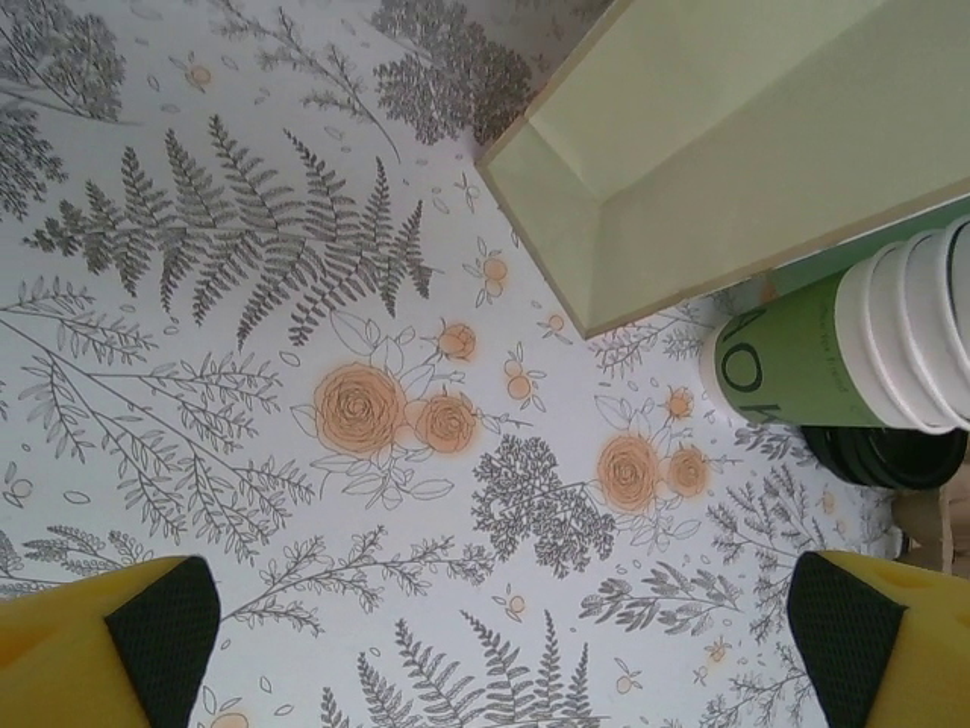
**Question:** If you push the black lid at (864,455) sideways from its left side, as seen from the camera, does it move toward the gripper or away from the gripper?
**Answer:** Away from the gripper

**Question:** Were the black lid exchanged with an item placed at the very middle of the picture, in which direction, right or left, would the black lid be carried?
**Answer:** Left

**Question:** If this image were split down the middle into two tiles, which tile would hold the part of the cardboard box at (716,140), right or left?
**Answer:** Right

